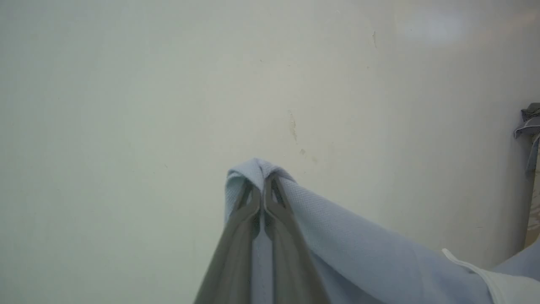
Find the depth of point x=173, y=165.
It's 0.513 m away.
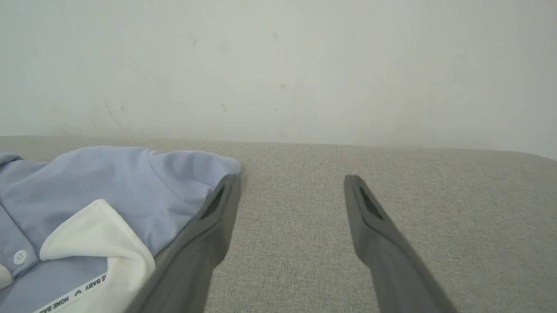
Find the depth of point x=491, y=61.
It's 0.402 m away.
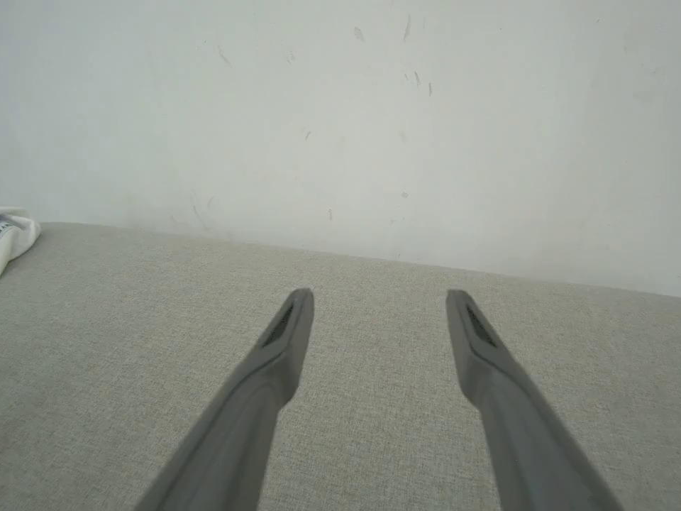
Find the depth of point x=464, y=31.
It's 0.414 m away.
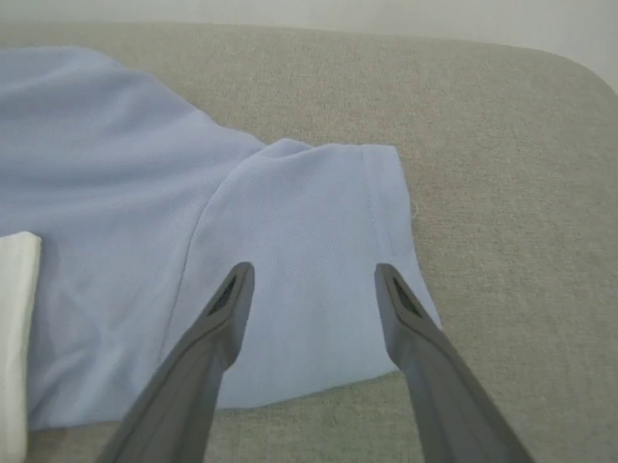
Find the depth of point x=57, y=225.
It's 0.161 m away.
